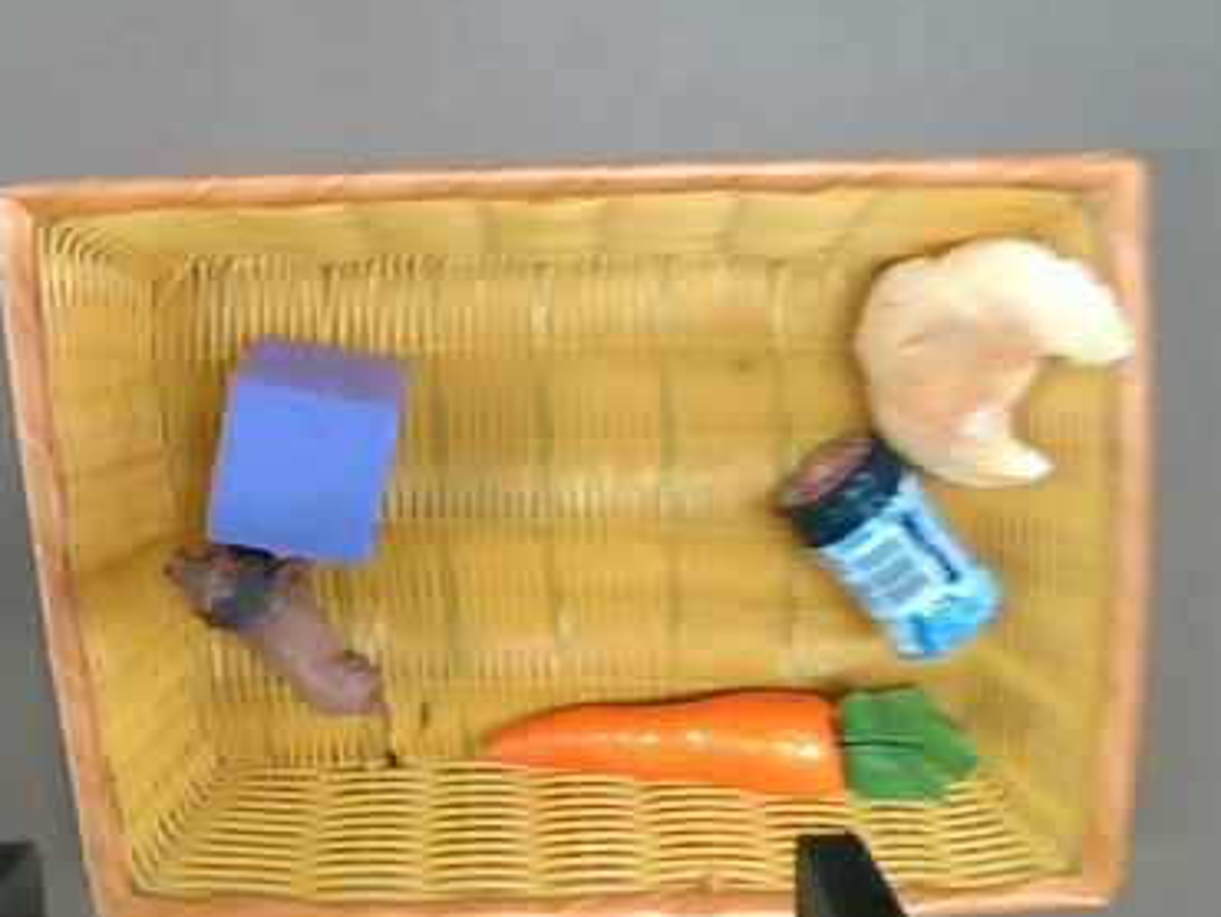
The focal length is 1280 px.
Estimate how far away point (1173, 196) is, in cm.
49.1
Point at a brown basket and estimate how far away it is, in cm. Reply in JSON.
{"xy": [622, 338], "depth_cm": 50.2}
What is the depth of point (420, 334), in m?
0.502
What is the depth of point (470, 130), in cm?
49.1
